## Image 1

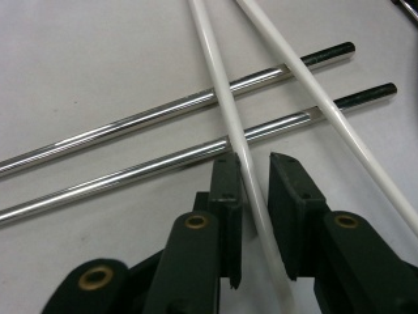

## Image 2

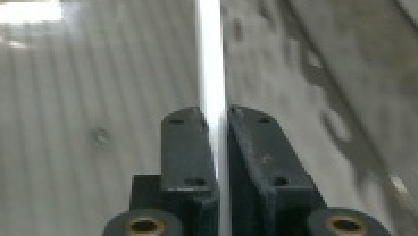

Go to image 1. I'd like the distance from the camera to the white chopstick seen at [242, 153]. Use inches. 3.9 inches, roughly.
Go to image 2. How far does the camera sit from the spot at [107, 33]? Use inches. Its depth is about 10.7 inches.
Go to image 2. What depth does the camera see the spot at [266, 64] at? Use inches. About 8.9 inches from the camera.
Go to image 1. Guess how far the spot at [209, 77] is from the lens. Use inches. It's about 5.4 inches away.
